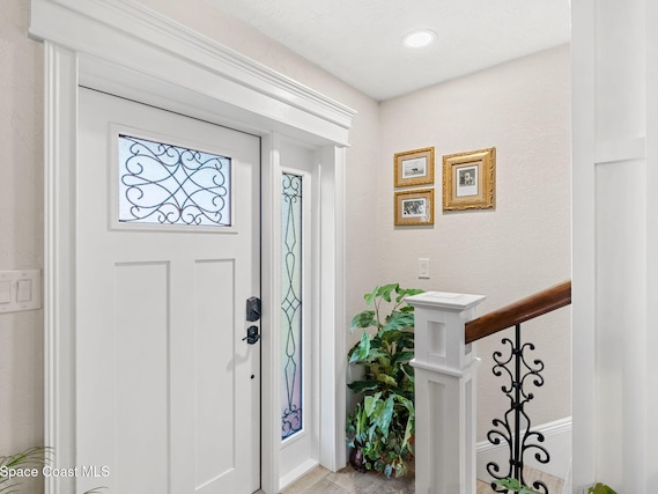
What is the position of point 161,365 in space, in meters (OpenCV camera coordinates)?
(-0.72, 0.51, 1.52)

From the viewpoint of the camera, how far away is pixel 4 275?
39.8 inches

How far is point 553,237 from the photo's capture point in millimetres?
1935

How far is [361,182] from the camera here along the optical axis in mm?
2391

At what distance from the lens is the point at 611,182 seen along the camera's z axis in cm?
81

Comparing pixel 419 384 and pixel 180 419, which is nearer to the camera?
pixel 419 384

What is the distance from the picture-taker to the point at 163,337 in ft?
5.02

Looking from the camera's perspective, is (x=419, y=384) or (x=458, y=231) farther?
(x=458, y=231)

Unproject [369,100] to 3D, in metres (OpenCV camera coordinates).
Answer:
(0.28, -1.01, 2.47)

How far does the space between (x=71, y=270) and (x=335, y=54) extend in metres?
1.62

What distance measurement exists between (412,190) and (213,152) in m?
1.32

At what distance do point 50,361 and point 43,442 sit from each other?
258mm

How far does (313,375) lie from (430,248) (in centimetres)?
110

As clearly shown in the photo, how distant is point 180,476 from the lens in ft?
5.20

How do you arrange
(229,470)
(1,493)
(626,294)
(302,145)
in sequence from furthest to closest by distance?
(302,145) → (229,470) → (1,493) → (626,294)

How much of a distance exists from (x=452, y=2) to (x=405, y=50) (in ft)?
1.25

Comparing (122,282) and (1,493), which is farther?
(122,282)

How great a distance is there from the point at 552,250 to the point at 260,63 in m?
1.78

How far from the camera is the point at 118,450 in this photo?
1404 mm

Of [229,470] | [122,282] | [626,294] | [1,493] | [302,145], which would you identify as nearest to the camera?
[626,294]

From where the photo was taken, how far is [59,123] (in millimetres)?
1089

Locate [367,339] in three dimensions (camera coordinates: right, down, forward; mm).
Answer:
(219, 535, 2071)

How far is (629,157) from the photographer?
79 centimetres
